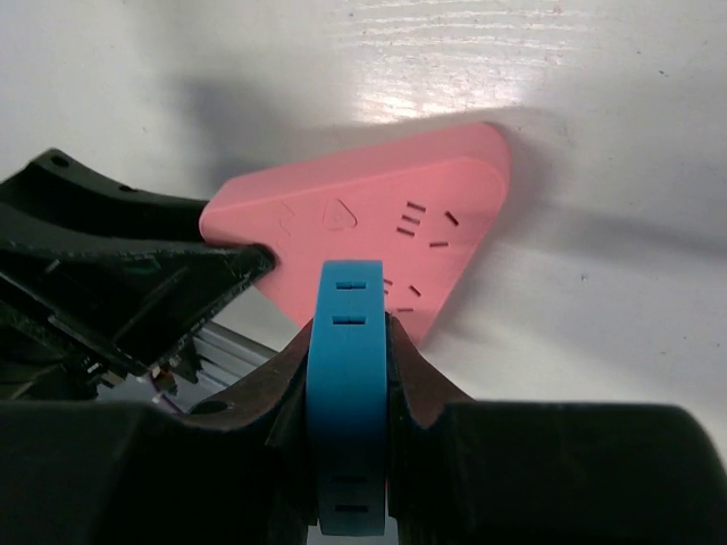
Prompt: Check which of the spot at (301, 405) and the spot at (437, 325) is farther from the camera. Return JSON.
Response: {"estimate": "spot at (437, 325)"}

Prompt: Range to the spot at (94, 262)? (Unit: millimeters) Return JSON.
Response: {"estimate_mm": 192}

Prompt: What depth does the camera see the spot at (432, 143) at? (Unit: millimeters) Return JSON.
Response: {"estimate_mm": 170}

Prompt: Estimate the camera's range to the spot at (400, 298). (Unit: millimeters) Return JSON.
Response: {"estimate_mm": 205}

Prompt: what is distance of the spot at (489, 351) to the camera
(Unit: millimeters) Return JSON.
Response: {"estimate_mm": 234}

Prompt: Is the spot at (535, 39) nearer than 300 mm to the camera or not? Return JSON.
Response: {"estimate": true}

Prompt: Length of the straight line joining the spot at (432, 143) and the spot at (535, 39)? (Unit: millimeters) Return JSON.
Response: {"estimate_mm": 49}

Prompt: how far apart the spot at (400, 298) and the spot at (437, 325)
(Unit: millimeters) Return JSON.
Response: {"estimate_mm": 49}

